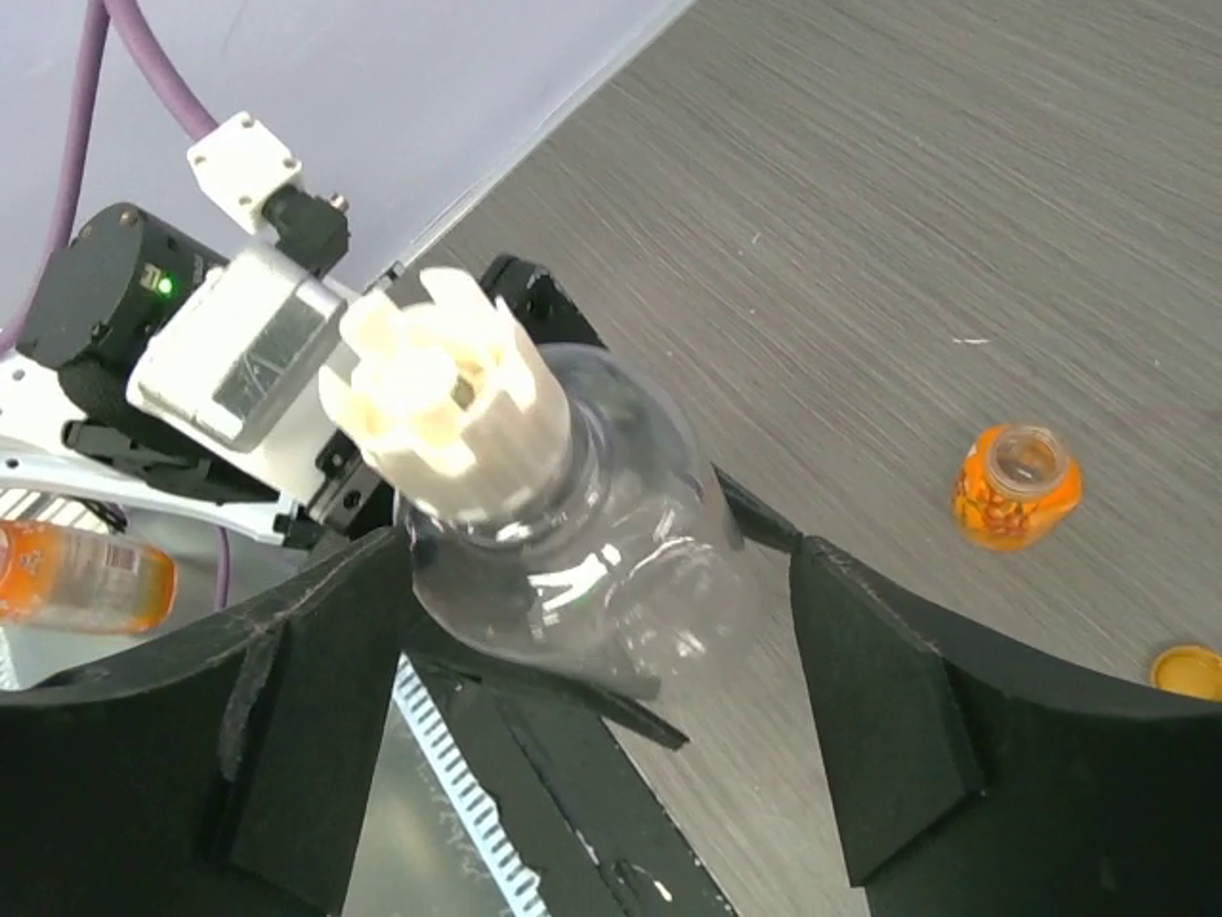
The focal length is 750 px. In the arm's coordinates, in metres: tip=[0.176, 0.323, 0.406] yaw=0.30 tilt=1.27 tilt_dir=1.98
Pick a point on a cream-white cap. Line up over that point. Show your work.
Cream-white cap: pixel (451, 405)
Where the gripper would land: (599, 547)
Gap right in the image ≈ -0.001 m
Gap up in the image ≈ 0.007 m
Image right, in the arm's axes = (cos(yaw), sin(yaw)) = (cos(0.30), sin(0.30)) = (0.955, 0.296)
Image up, in the arm's axes = (-sin(yaw), cos(yaw)) = (-0.296, 0.955)
Move = gap right × image right + gap up × image up = -0.001 × (0.955, 0.296) + 0.007 × (-0.296, 0.955) = (-0.003, 0.006) m
New position = tip + move = (0.176, 0.323) + (-0.003, 0.006) = (0.173, 0.329) m
Length of the move = √((-0.003)² + 0.006²) = 0.007 m
Lined up before the move (within 0.02 m)? 0.007 < 0.02, so yes
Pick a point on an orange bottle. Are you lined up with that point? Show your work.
Orange bottle: pixel (1020, 482)
Where the gripper would land: (599, 547)
Gap right in the image ≈ 0.130 m
Gap up in the image ≈ 0.095 m
Image right, in the arm's axes = (cos(yaw), sin(yaw)) = (cos(0.30), sin(0.30)) = (0.955, 0.296)
Image up, in the arm's axes = (-sin(yaw), cos(yaw)) = (-0.296, 0.955)
Move = gap right × image right + gap up × image up = 0.130 × (0.955, 0.296) + 0.095 × (-0.296, 0.955) = (0.096, 0.129) m
New position = tip + move = (0.176, 0.323) + (0.096, 0.129) = (0.272, 0.452) m
Length of the move = √(0.096² + 0.129²) = 0.161 m
Lined up (within 0.02 m)? 0.161 ≥ 0.02, so no
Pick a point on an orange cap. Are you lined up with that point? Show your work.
Orange cap: pixel (1186, 669)
Where the gripper would land: (599, 547)
Gap right in the image ≈ 0.214 m
Gap up in the image ≈ 0.006 m, after correcting for the viewing angle (in raw pixels, the point is below the landing spot)
Image right, in the arm's axes = (cos(yaw), sin(yaw)) = (cos(0.30), sin(0.30)) = (0.955, 0.296)
Image up, in the arm's axes = (-sin(yaw), cos(yaw)) = (-0.296, 0.955)
Move = gap right × image right + gap up × image up = 0.214 × (0.955, 0.296) + 0.006 × (-0.296, 0.955) = (0.203, 0.069) m
New position = tip + move = (0.176, 0.323) + (0.203, 0.069) = (0.379, 0.392) m
Length of the move = √(0.203² + 0.069²) = 0.214 m
Lined up (within 0.02 m)? 0.214 ≥ 0.02, so no
